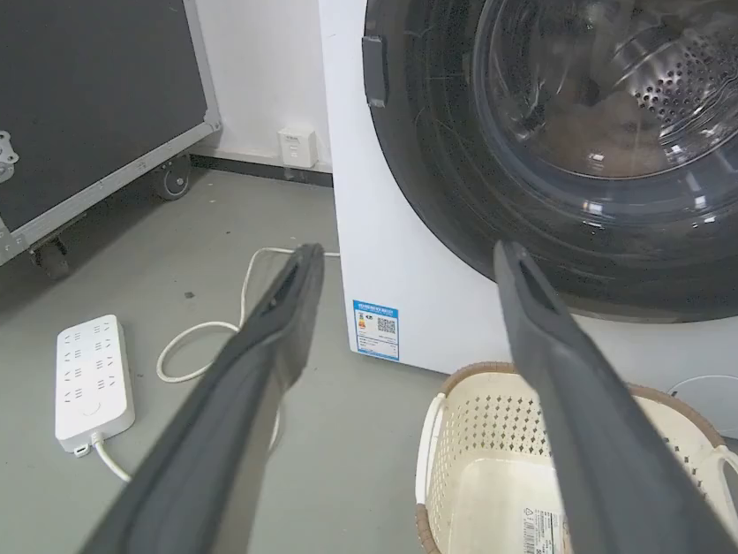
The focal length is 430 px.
1. Where should a highlight box go to cover the power strip, left or right?
[1] left [2] right
[1]
2. Suppose someone pokes the machine at [662, 99] so it slides right in the picture; does it go toward the centre or away from the centre of the frame?
[1] toward the centre [2] away from the centre
[2]
